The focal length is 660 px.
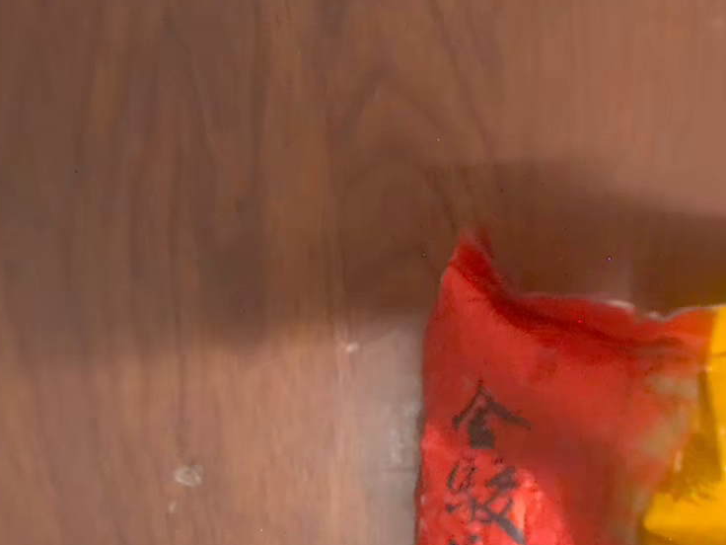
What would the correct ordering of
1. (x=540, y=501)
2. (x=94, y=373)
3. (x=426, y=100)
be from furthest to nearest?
1. (x=94, y=373)
2. (x=426, y=100)
3. (x=540, y=501)

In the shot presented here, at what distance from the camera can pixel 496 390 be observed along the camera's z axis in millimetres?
118

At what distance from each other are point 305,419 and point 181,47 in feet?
0.259

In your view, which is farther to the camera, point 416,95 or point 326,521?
point 326,521

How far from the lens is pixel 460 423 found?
0.408ft

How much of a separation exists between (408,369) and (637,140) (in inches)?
2.82

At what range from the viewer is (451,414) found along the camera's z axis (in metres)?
0.125

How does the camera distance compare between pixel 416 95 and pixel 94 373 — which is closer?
pixel 416 95

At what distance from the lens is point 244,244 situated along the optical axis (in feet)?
0.510

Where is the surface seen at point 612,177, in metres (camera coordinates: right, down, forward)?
(0.055, -0.020, 0.139)

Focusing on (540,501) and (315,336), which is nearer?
(540,501)

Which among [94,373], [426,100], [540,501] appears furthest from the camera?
[94,373]

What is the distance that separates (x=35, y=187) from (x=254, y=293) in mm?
46

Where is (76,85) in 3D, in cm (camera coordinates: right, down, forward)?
(-5.3, -3.5, 15.1)

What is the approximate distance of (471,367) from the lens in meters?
0.121

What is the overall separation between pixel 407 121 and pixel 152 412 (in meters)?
0.083

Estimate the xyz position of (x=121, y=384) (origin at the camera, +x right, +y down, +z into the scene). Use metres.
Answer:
(-0.049, 0.022, 0.167)

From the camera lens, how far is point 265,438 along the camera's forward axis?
0.166m

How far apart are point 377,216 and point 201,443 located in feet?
0.207

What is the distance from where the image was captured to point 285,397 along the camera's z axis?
0.163 meters

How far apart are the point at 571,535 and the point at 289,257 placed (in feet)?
0.263

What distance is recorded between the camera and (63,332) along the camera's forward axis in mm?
166

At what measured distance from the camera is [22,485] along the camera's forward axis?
0.176 m
